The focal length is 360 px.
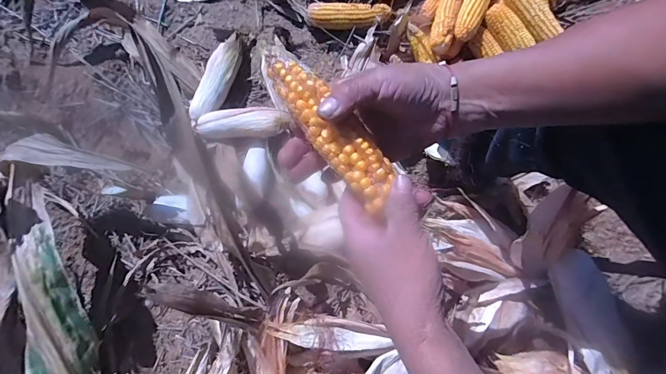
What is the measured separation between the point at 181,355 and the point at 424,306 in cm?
58.0

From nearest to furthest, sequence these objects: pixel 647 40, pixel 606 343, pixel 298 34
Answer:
pixel 647 40 < pixel 606 343 < pixel 298 34

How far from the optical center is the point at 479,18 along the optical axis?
68.5 centimetres

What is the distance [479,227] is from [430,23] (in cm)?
42.5

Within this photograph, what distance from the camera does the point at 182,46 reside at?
830mm

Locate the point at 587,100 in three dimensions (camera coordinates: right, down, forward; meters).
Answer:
(0.189, -0.064, 0.263)

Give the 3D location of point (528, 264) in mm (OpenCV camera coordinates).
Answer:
(354, 141, 646)

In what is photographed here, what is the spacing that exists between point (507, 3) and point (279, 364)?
76.9 centimetres

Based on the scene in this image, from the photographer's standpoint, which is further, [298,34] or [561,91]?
[298,34]

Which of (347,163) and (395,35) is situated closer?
(347,163)

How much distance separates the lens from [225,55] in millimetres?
764

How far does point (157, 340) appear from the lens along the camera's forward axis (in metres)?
0.654

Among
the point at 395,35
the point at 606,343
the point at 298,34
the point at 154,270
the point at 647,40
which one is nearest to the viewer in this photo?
the point at 647,40

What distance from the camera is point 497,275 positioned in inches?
25.31

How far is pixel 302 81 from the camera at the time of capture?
273mm

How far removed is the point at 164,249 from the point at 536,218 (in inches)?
27.24

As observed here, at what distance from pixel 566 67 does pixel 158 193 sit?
735 mm

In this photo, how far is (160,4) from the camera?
0.845 m

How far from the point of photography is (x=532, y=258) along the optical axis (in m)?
0.641

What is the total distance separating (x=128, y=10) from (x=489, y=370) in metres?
1.013

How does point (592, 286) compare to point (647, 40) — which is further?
point (592, 286)

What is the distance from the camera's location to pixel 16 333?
54.2 centimetres

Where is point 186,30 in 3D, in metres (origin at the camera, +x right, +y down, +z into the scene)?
(-0.345, -0.369, 0.837)
